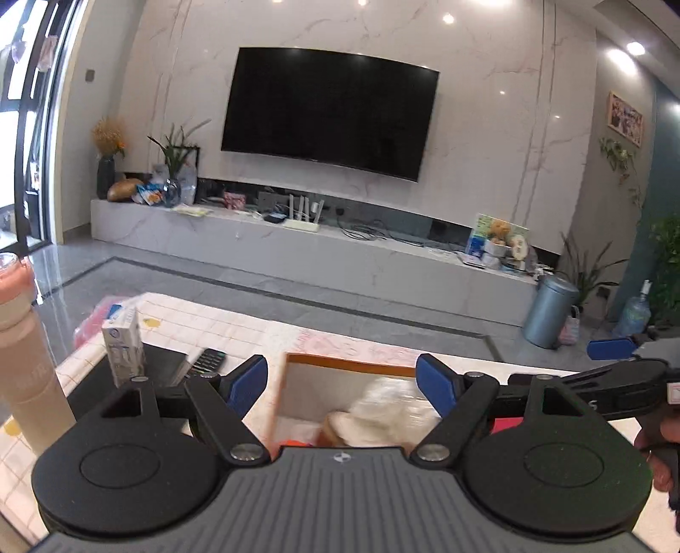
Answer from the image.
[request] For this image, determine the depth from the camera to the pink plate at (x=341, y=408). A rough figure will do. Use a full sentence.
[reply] I'd need a view that shows the pink plate, and this one doesn't.
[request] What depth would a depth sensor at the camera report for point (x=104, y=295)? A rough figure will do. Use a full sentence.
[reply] The z-distance from the camera to point (x=104, y=295) is 1.3 m.
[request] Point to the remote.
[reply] (x=208, y=360)
